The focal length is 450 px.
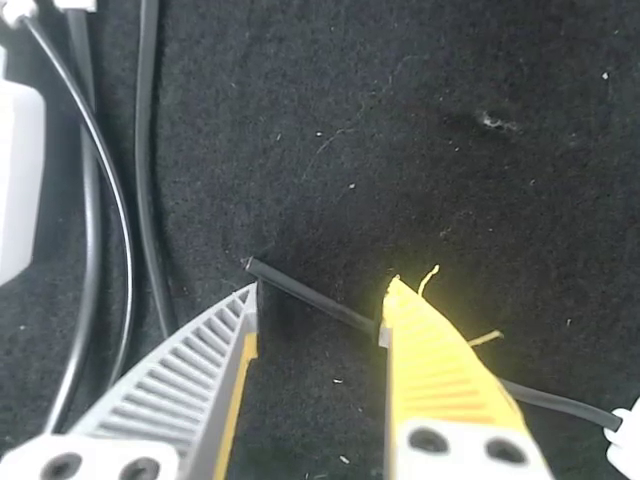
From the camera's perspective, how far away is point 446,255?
0.457 feet

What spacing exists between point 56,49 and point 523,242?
0.462ft

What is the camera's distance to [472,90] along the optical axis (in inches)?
5.29

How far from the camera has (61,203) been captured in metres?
0.13

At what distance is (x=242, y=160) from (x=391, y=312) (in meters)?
0.06

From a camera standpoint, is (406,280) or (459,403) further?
(406,280)

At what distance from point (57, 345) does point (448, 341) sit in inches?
4.26

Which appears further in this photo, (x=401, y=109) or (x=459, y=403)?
(x=401, y=109)

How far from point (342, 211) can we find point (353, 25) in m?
0.05

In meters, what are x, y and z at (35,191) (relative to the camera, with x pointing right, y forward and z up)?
(-0.070, 0.117, 0.011)

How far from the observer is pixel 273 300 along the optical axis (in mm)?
136

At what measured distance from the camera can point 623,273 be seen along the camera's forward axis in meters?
0.15

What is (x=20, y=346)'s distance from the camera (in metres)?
0.13

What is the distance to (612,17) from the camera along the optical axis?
13.6 centimetres

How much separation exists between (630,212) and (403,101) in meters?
0.08

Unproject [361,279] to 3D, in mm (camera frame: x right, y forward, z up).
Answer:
(16, 138, -14)

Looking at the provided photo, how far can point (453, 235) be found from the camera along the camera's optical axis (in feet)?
0.46

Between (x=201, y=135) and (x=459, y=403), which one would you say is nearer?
(x=459, y=403)

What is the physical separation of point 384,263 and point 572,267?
0.06 meters

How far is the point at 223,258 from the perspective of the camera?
0.13 meters

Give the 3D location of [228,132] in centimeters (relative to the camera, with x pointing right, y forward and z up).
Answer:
(-2.3, 12.9, 2.9)
